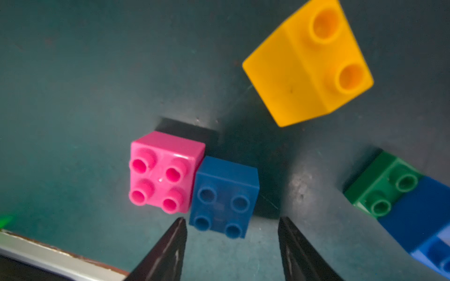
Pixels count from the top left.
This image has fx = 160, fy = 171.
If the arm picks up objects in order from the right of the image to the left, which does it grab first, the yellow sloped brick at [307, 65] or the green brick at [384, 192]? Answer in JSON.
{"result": "the green brick"}

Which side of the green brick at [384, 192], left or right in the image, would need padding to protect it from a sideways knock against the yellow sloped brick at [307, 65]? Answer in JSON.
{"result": "left"}

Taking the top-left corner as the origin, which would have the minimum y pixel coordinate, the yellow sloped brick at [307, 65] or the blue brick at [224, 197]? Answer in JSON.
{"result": "the yellow sloped brick"}

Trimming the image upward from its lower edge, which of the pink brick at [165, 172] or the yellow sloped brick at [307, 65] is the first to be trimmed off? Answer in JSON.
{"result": "the pink brick"}

